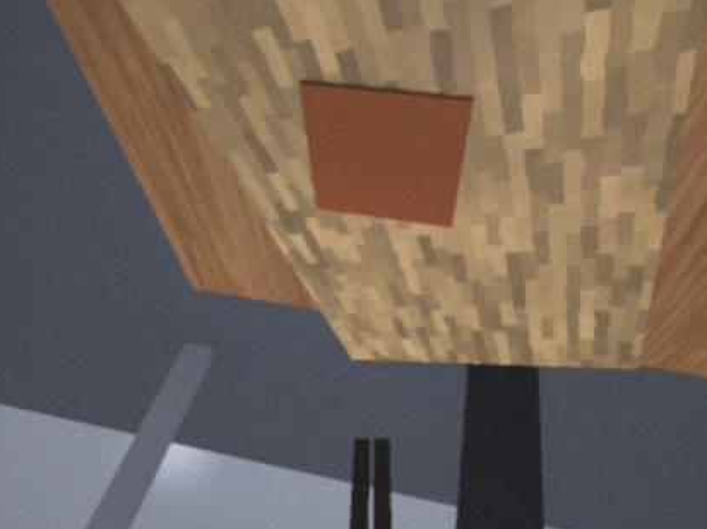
| Euclidean the surface at x=194, y=379–the tile at x=386, y=151 (meters) | 2.56 |
| the tile at x=386, y=151 depth value (meters) | 0.30 |
| foreground pick, the surface at x=533, y=211 vs the surface at x=326, y=336 | surface at x=533, y=211 |
| the surface at x=194, y=379 depth value (meters) | 2.59 |
| the surface at x=632, y=410 depth from viewpoint (meters) | 2.18 |
| depth at the surface at x=504, y=211 (meters) | 0.32 |
